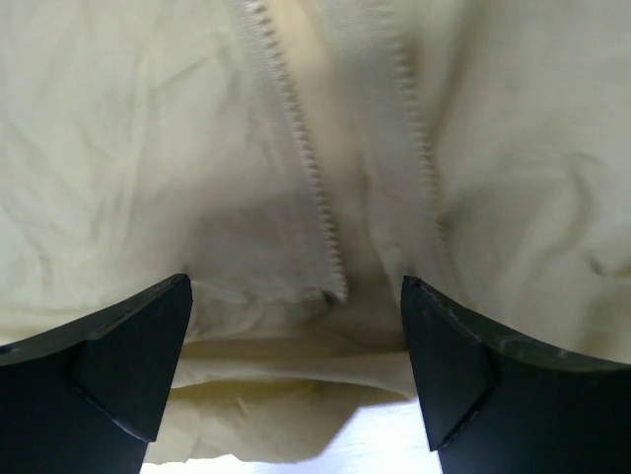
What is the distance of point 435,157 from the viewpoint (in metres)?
0.129

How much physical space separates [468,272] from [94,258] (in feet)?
0.499

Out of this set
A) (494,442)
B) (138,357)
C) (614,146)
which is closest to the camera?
(494,442)

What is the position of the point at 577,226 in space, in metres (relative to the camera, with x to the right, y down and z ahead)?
(0.103, -0.005, 0.146)

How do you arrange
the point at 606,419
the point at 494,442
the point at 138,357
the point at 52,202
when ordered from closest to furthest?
the point at 606,419 < the point at 494,442 < the point at 138,357 < the point at 52,202

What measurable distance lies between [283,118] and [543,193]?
96 millimetres

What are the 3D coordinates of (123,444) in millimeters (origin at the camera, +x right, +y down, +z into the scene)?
(-47, 52, 97)

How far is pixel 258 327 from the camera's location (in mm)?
172

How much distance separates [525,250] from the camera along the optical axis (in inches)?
5.83

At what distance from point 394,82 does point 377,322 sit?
0.315 ft

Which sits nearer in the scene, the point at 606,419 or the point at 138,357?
the point at 606,419

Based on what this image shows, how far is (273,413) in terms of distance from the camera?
0.545 feet

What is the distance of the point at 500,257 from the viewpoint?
0.147 metres

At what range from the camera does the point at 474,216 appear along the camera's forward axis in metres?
0.141

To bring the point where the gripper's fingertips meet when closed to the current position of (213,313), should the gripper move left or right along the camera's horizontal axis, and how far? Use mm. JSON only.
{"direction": "left", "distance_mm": 36}

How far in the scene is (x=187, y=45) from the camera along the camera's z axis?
115 millimetres

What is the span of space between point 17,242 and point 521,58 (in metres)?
0.201

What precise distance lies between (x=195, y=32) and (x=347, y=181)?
67 millimetres

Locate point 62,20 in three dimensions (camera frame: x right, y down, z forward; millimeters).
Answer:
(-77, -69, 120)

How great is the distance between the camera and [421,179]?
133 millimetres

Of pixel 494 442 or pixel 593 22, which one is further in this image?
pixel 593 22

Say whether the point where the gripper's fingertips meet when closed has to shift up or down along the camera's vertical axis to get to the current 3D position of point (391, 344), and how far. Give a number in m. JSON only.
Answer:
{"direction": "down", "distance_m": 0.028}

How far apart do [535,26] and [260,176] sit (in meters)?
0.097

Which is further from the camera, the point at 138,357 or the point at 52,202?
the point at 52,202

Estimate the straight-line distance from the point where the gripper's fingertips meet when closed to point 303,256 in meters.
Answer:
0.011

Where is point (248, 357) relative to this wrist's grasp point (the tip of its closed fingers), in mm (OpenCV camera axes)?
(-20, 34, 19)

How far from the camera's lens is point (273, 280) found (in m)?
0.157
